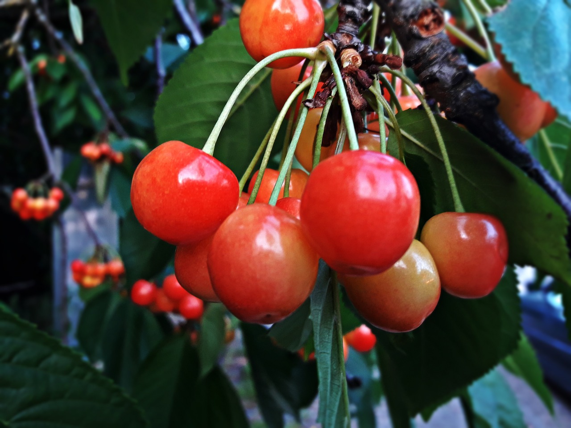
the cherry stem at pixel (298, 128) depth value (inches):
5
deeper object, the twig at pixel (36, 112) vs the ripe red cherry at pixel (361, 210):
twig
